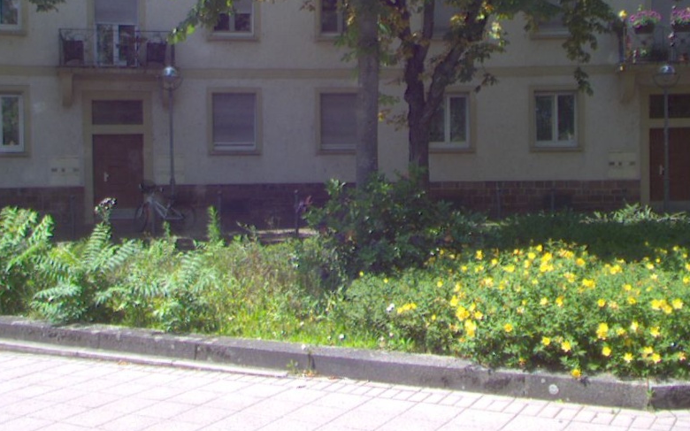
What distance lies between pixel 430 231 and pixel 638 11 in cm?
1870

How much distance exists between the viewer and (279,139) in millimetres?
24017

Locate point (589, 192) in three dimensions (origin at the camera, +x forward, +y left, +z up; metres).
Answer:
(24.53, -6.73, 0.62)

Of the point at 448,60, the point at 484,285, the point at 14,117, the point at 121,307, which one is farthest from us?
the point at 14,117

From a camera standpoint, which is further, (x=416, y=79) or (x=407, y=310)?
(x=416, y=79)

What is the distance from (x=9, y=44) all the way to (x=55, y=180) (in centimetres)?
357

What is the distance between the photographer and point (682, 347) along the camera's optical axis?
5.19 metres

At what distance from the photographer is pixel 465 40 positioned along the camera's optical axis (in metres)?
20.0

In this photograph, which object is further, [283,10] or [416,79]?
[283,10]

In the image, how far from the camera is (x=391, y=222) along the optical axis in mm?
7824

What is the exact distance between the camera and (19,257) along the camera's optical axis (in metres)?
8.06

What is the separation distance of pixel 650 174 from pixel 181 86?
13.1m

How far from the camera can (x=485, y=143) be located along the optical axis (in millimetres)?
24601

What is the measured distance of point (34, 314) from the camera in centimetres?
777

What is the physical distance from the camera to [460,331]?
18.7ft

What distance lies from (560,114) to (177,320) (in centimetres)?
2003

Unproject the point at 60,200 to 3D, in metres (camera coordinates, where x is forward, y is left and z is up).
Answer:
(22.50, 7.53, 0.39)

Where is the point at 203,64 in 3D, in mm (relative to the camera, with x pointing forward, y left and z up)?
(23492, 3912, 3979)

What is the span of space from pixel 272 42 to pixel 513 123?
23.1ft

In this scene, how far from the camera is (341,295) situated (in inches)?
268

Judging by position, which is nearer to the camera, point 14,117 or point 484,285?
point 484,285

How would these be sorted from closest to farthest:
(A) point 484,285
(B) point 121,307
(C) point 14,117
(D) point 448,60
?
(A) point 484,285 < (B) point 121,307 < (D) point 448,60 < (C) point 14,117

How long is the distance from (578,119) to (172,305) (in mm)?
18958
